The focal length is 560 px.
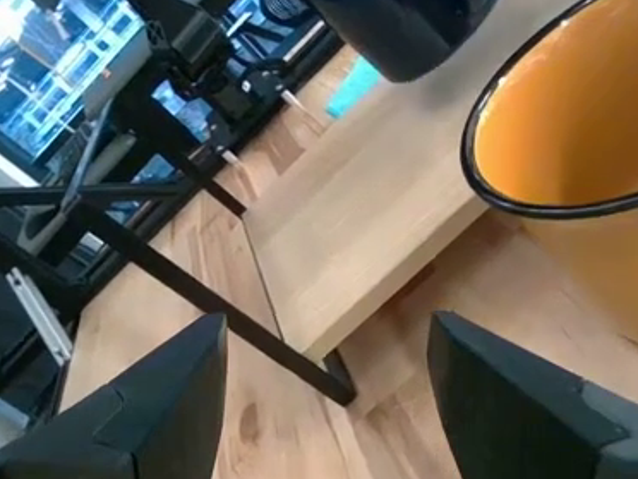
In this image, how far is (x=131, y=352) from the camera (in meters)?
0.55

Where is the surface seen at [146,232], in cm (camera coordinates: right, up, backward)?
(-23.5, 0.9, -74.1)

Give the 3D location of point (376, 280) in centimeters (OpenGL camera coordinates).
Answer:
(2.8, -2.0, -27.8)

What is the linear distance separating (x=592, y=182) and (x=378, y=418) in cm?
14.8

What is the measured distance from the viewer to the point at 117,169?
1.03 meters

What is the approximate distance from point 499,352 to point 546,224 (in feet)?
0.30

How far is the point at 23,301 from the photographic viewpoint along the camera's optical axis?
2.331 feet

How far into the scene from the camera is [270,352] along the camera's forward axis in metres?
0.27

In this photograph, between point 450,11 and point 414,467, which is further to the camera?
point 450,11

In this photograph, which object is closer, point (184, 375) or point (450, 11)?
point (184, 375)

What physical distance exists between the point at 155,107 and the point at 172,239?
1.456 ft

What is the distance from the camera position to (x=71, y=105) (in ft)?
11.29

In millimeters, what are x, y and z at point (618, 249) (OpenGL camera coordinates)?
(85, -3, -164)

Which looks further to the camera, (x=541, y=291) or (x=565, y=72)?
(x=541, y=291)

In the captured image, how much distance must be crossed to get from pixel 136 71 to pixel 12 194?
1.339 feet

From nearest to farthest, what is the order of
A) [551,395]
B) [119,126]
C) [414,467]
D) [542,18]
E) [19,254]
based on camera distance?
[551,395], [414,467], [542,18], [19,254], [119,126]

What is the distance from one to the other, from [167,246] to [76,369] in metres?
0.18

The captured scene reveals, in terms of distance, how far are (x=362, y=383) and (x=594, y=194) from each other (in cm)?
14.9

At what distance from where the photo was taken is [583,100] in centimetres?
22.4

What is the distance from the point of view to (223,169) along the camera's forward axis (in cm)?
72.4

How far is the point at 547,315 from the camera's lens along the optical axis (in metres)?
0.26

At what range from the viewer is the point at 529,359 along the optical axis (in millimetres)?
84

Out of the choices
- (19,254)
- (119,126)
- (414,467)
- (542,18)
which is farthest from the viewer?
(119,126)
